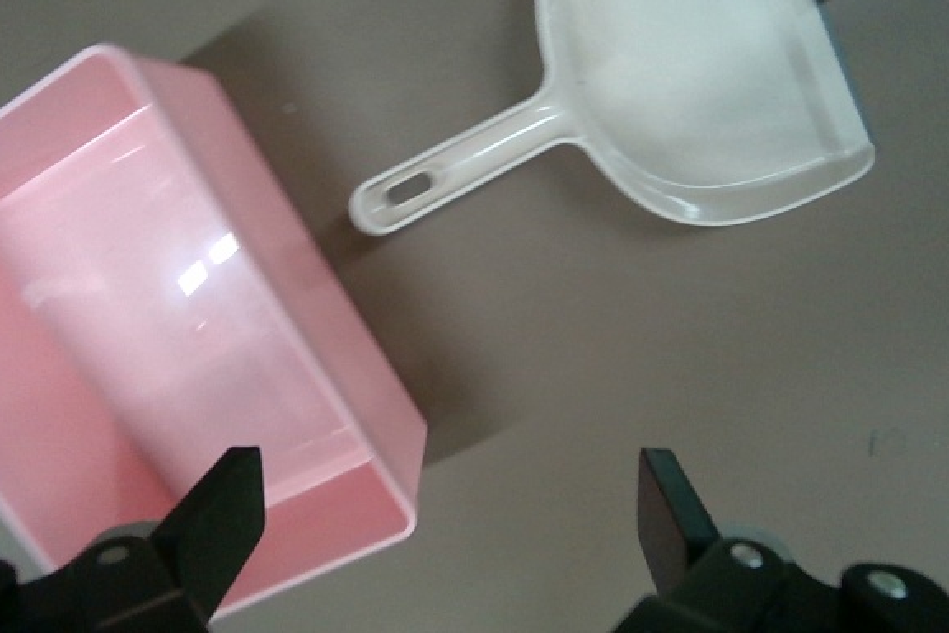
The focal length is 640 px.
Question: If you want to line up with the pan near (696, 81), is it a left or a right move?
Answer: right

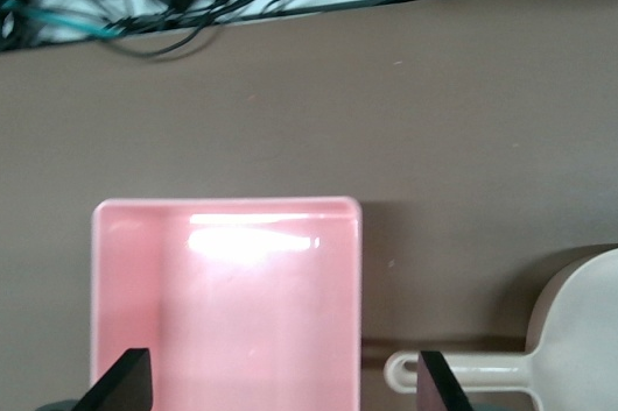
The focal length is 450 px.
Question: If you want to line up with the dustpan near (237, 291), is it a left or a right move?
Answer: left

